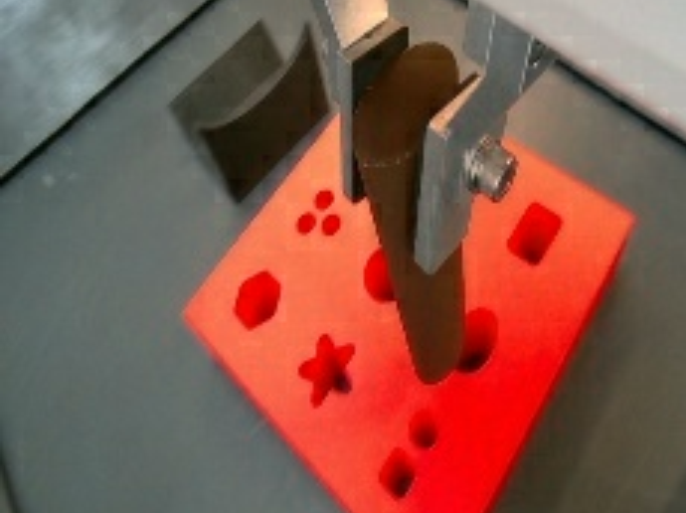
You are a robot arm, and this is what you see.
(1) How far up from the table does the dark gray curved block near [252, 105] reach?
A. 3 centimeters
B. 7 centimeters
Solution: B
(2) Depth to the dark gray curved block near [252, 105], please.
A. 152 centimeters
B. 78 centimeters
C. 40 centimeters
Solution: C
